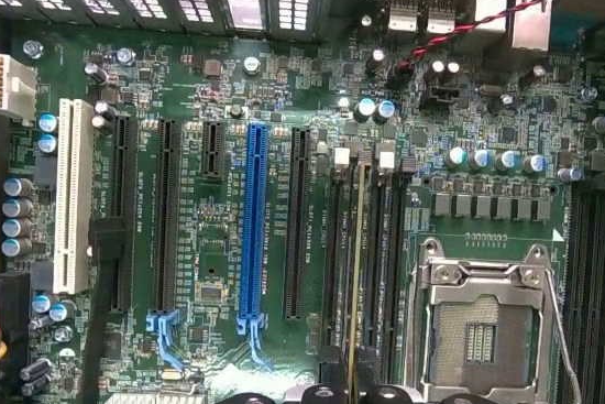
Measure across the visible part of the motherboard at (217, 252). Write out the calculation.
True size ≈ 27.1 cm
Edges: (7, 251), (569, 254)
Size in pixels = √((569 - 7)² + (254 - 251)²) = 562 px
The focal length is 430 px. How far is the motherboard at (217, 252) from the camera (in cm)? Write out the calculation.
Distance from the camera = focal length · true size / size in pixels = 430 · 27.1 / 562 = 20.7 cm
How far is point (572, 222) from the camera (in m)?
0.22
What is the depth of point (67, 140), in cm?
18.8
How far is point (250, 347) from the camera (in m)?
0.20
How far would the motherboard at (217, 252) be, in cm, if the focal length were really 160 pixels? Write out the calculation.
Distance from the camera = focal length · true size / size in pixels = 160 · 27.1 / 562 = 7.7 cm
